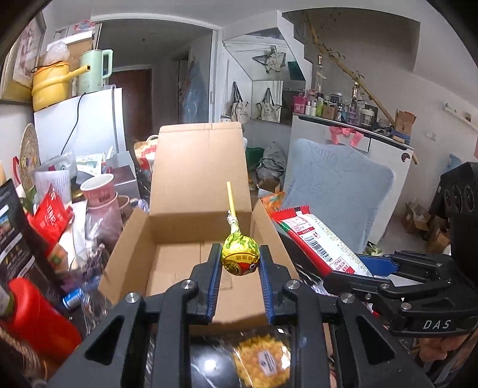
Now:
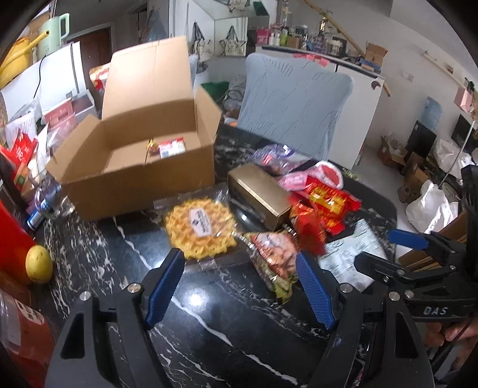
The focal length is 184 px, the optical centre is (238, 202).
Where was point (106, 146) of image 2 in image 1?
[152, 240]
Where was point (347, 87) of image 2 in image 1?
[388, 183]
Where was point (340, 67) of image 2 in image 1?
[373, 140]
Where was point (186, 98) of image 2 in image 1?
[243, 209]
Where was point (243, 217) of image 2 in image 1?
hidden
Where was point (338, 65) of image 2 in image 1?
[371, 138]
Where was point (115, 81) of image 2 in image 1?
[164, 166]
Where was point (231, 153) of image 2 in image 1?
hidden
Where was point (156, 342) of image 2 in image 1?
out of view
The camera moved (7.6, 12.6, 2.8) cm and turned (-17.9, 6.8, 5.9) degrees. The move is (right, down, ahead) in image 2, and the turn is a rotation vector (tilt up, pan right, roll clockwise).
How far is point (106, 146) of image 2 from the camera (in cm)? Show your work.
In image 1: (152, 240)
Lens distortion: too large to triangulate
Depth by eye ≈ 33.8 cm
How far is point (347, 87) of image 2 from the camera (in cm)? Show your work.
In image 1: (388, 183)
Lens distortion: too large to triangulate
Depth by eye ≈ 46.1 cm
